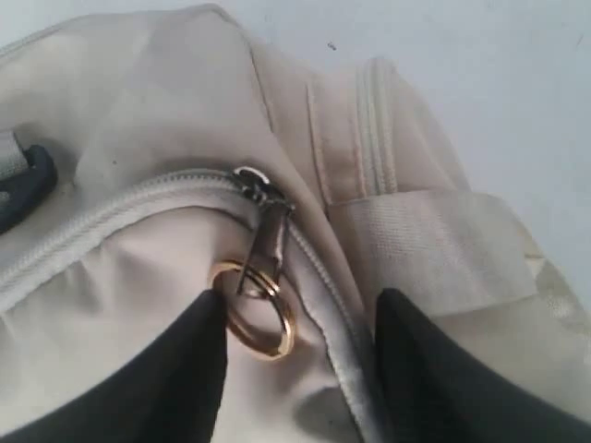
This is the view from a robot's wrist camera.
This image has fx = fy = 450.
<question>Are my fingertips within 7cm of the webbing handle at (434, 249)? Write 1 for yes and 0 for no.</question>
<answer>1</answer>
